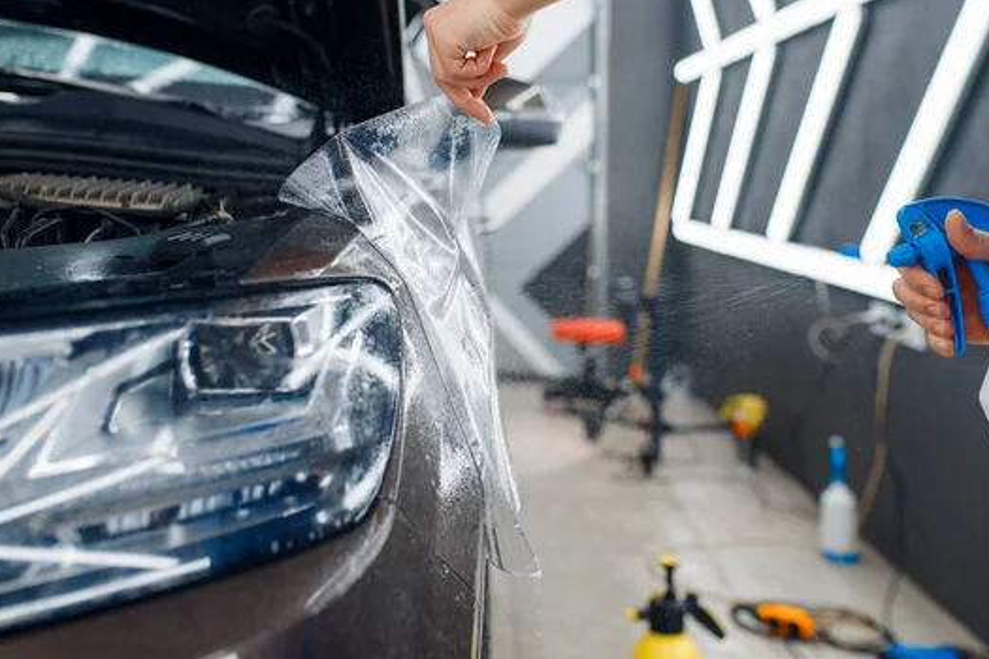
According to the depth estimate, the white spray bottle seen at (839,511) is 218.6 cm from the camera.
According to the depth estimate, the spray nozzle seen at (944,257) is 91.0 cm from the camera.
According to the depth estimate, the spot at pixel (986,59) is 145.2 cm from the camera.
